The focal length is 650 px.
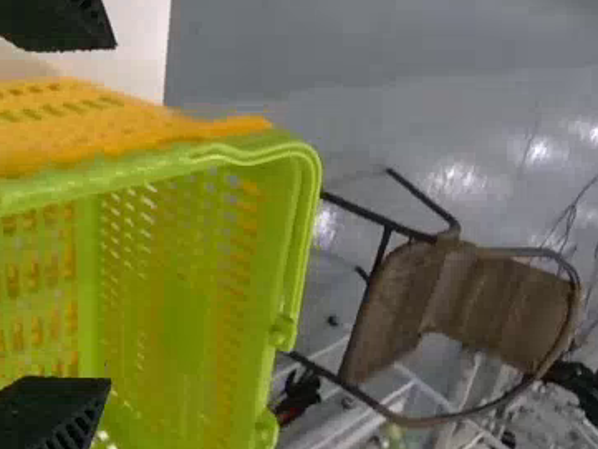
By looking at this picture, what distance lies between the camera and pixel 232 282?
0.412 m

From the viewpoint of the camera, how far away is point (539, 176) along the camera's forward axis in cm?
307.8

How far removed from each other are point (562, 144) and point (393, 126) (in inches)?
56.91

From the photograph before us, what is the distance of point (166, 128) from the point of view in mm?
319

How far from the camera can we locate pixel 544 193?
320.6 centimetres

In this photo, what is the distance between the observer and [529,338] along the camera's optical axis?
1821mm

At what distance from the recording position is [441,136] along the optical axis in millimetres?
2278

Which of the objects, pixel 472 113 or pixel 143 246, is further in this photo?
pixel 472 113

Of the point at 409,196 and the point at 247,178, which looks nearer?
the point at 247,178

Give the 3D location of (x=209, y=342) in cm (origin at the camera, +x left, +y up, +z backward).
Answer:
(6.0, -7.9, -44.6)

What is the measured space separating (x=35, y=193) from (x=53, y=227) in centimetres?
25.4

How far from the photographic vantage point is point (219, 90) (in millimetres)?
1512

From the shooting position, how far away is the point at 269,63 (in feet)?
5.168

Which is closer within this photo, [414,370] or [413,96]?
[413,96]

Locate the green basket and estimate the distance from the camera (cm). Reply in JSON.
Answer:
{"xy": [186, 262], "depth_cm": 43.6}

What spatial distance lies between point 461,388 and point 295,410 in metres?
1.697

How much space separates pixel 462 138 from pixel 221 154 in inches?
86.87

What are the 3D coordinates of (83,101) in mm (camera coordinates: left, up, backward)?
(127, 73, -392)
